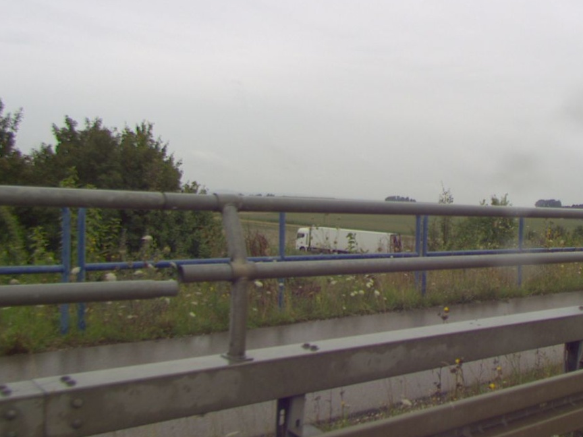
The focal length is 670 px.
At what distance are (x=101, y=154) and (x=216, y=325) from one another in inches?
764

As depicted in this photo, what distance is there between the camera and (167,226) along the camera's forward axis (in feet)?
78.3

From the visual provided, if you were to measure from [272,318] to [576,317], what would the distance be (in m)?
3.34

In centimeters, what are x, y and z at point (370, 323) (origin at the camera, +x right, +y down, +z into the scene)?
(85, 105, 695)

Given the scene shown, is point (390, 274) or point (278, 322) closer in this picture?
point (278, 322)

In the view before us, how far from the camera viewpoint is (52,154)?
2427cm

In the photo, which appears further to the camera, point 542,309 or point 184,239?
point 184,239

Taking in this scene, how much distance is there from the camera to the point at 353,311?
7.41 m

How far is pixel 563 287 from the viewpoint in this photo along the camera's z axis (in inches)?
378

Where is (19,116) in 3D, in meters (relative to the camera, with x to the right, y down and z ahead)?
(-9.10, -3.34, 24.46)

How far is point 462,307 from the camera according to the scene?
26.4 feet

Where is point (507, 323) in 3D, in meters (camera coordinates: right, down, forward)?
(2.22, 1.04, 6.64)

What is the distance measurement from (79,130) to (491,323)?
21.9 meters

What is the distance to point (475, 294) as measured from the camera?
8326 mm

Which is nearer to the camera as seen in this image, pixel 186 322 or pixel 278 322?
pixel 186 322

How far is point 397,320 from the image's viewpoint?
22.6ft

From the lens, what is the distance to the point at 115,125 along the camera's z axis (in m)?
25.7

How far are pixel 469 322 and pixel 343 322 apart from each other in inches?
52.2

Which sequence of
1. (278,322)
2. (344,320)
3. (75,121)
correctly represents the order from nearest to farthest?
1. (278,322)
2. (344,320)
3. (75,121)

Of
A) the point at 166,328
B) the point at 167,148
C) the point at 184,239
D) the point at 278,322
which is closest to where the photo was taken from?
the point at 166,328

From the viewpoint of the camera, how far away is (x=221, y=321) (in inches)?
255

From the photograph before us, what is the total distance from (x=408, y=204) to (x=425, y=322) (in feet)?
5.68

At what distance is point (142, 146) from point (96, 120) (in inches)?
71.0
